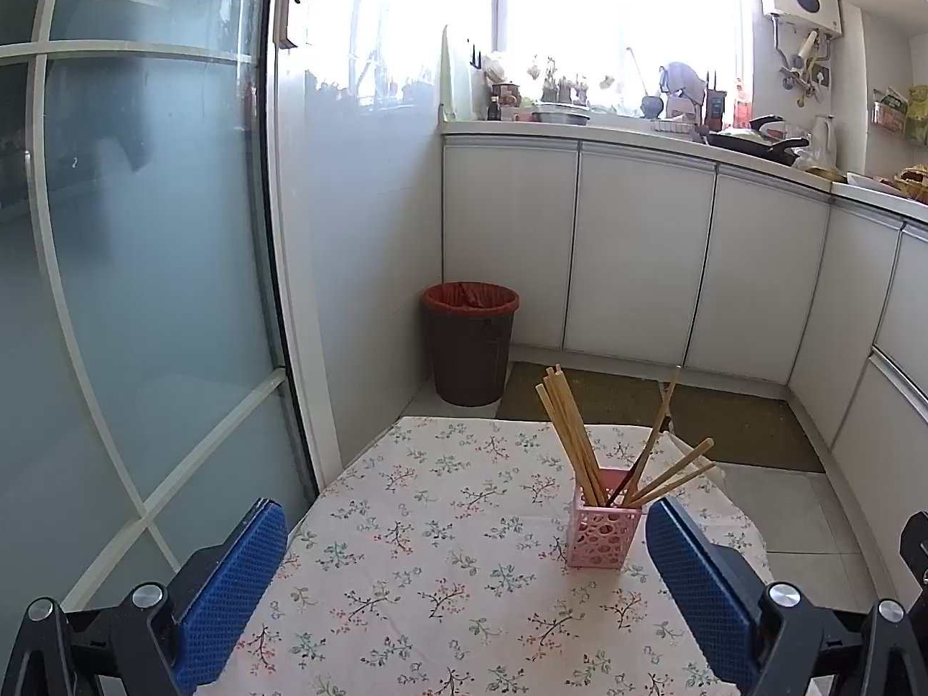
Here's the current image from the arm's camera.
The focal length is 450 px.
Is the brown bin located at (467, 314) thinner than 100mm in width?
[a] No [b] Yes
[a] No
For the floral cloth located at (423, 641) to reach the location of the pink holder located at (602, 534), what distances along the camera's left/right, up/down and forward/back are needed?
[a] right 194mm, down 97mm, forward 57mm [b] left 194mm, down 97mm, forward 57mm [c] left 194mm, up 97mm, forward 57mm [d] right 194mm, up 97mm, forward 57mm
[d] right 194mm, up 97mm, forward 57mm
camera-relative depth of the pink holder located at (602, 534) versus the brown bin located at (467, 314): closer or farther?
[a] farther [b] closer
[b] closer
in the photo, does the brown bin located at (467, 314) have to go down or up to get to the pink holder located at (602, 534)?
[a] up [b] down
[b] down
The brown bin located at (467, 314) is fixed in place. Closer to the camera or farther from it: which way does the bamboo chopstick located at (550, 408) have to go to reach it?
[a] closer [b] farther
[b] farther
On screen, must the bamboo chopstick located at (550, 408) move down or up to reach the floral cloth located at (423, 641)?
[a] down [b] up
[a] down
